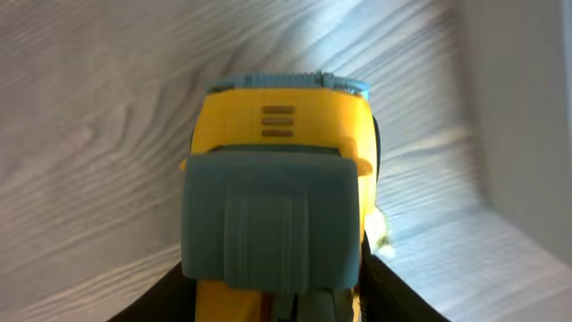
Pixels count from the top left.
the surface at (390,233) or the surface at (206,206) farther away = surface at (390,233)
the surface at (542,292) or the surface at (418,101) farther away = surface at (542,292)
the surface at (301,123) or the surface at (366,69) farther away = surface at (366,69)
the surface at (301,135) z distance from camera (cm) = 7.1
